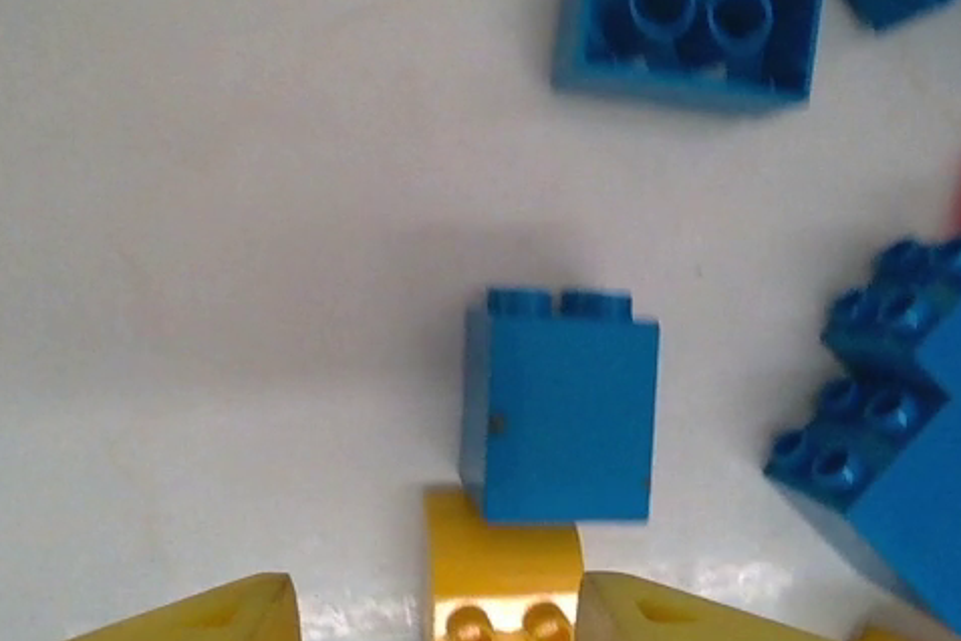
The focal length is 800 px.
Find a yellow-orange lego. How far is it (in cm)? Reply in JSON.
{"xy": [506, 583], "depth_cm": 15.8}
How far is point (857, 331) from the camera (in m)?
0.17
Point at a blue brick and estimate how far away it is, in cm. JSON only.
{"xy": [903, 472], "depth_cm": 15.3}
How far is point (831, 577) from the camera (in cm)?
18.7
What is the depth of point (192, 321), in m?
0.17
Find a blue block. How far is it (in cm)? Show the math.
Pixel: (559, 379)
Opposite edges: (554, 523), (563, 293)
Size in the image = √((563 - 554)² + (523 - 293)²) = 230 px
Real size ≈ 4.4 cm
Distance from the camera = focal length × real size / size in the image = 800 × 4.4 / 230 = 15.3 cm
